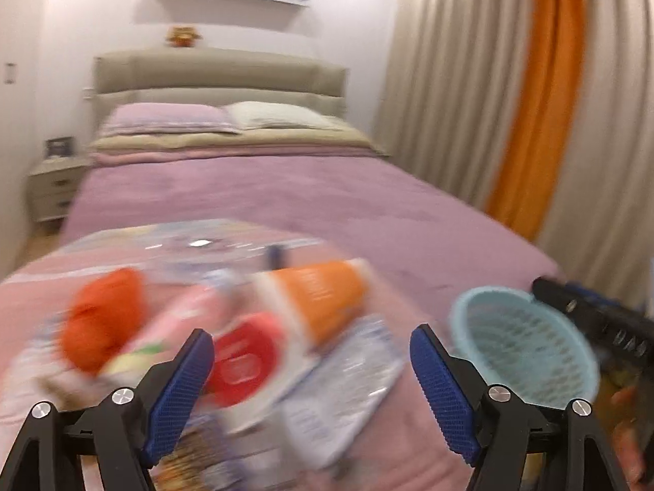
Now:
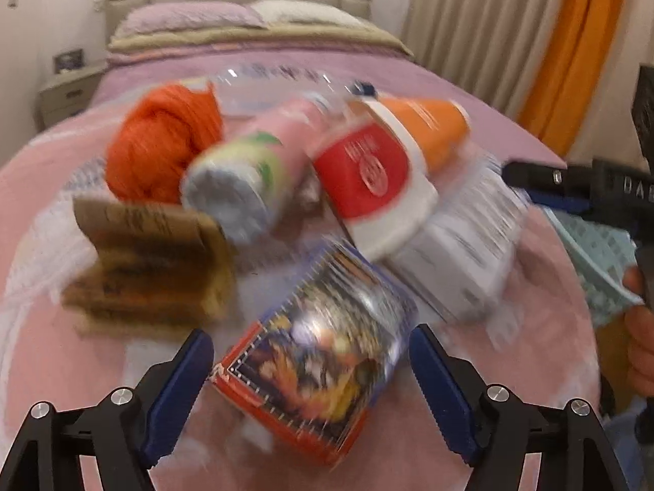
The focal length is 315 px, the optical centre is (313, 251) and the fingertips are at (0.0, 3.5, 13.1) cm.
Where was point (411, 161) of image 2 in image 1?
[289, 343]
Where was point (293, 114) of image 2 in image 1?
[192, 311]
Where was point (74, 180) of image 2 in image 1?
[41, 332]
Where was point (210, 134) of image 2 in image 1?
[128, 329]
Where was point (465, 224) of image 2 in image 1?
[318, 402]
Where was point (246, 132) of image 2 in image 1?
[146, 337]
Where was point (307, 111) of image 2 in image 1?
[209, 300]
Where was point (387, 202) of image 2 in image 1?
[255, 387]
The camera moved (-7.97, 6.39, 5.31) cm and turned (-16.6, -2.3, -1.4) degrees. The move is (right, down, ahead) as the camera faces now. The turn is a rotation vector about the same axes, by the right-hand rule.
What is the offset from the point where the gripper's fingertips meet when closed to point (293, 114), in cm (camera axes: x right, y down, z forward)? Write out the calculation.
Same point in image 1: (192, 311)
Lens distortion: too large to triangulate
Depth by eye ≈ 18.8 cm
Right of the camera ≈ -1.3 cm
Down from the camera ≈ -8.8 cm
Offset = (right, down, depth) - fingertips = (-1.3, -8.8, 18.8) - (0.0, 3.5, 13.1) = (-1.3, -12.3, 5.7) cm
Between the fingers? no
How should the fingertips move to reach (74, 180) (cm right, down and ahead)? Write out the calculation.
Same point in image 1: (41, 332)
Lens distortion: too large to triangulate
Depth by eye ≈ 19.3 cm
Right of the camera ≈ -19.2 cm
Down from the camera ≈ -5.7 cm
Offset = (right, down, depth) - fingertips = (-19.2, -5.7, 19.3) - (0.0, 3.5, 13.1) = (-19.2, -9.2, 6.2) cm
Between the fingers? no
